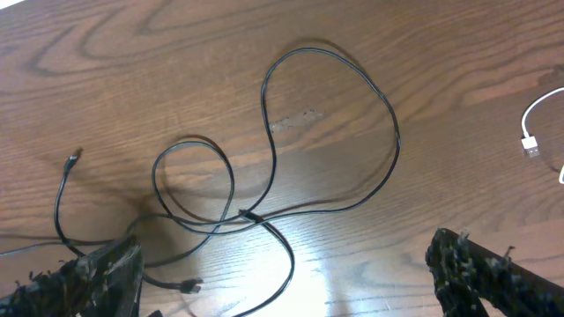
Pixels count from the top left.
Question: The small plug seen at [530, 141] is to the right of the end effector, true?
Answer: yes

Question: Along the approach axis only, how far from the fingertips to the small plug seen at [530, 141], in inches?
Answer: 11.3 inches

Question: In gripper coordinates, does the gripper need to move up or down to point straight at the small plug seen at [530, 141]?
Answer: down

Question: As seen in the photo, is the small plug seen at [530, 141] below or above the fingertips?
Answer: above

